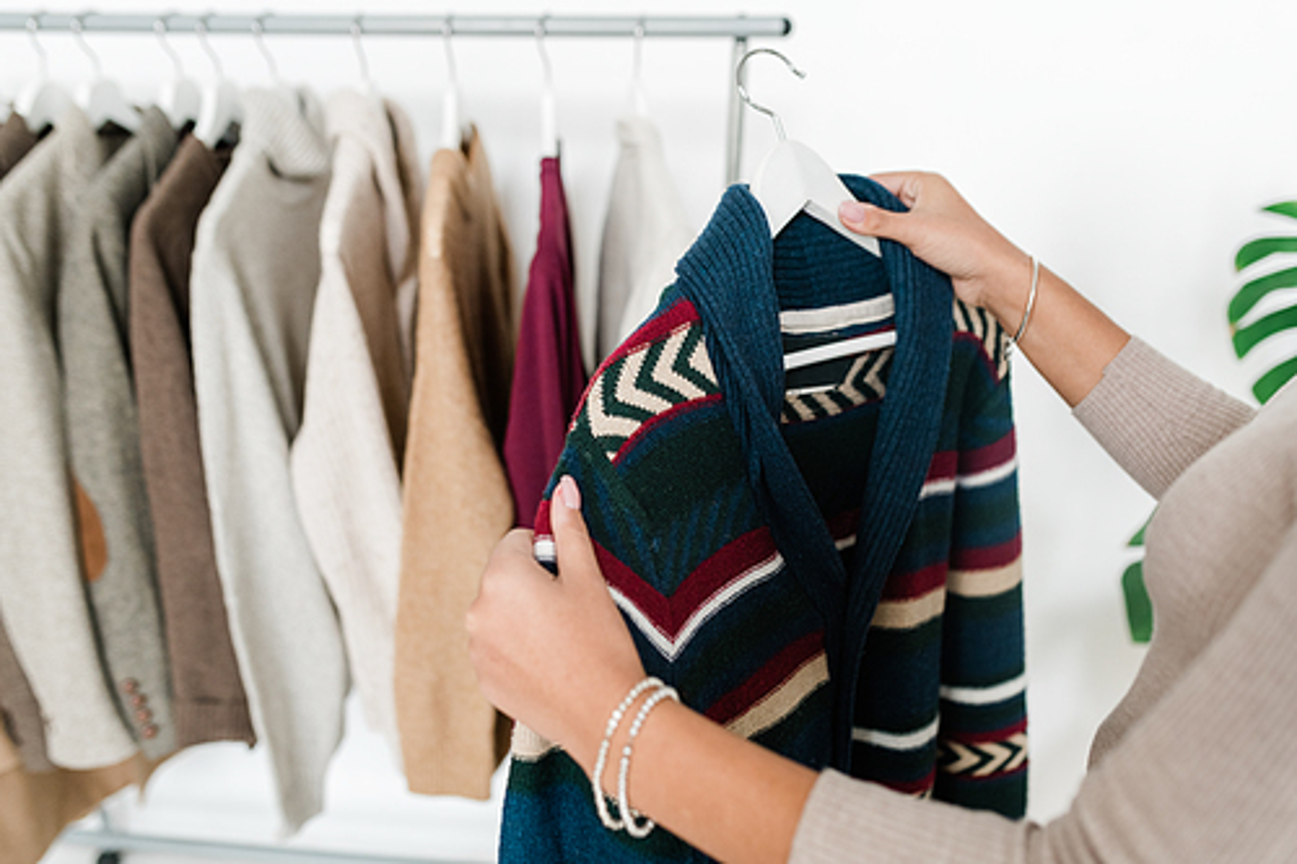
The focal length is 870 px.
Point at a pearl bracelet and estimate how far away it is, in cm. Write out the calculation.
Location: (608, 743)
Edge pixels: (600, 821), (642, 681)
Span in pixels = √((642 - 600)² + (821 - 681)²) = 146 px
Physical span ≈ 7.1 cm
Distance from the camera = focal length × physical span / span in pixels = 870 × 7.1 / 146 = 42.3 cm
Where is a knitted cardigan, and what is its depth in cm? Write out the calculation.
Location: (792, 494)
Edge pixels: (704, 857), (849, 177)
Span in pixels = √((849 - 704)² + (857 - 177)²) = 695 px
Physical span ≈ 41.8 cm
Distance from the camera = focal length × physical span / span in pixels = 870 × 41.8 / 695 = 52.3 cm
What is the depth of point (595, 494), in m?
0.46
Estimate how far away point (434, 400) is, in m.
0.68
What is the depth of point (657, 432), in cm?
46.7
